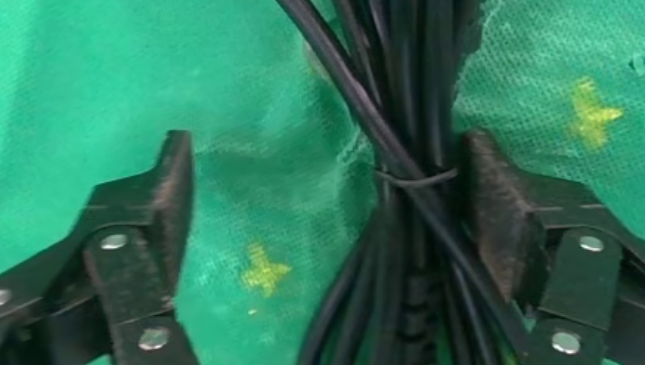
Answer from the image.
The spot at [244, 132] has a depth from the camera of 7.0in.
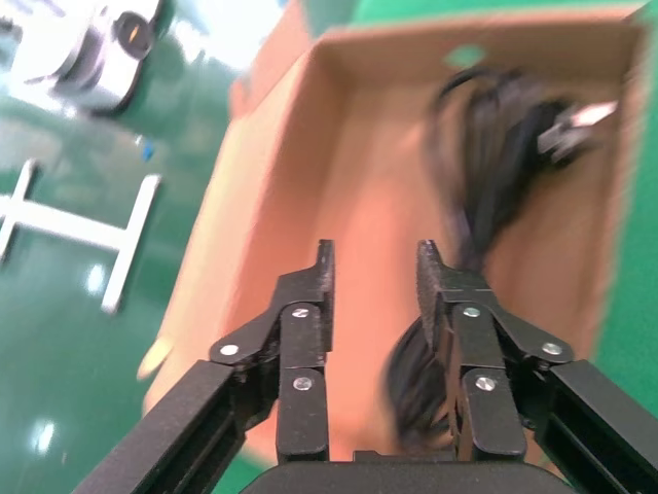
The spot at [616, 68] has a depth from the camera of 9.2in.
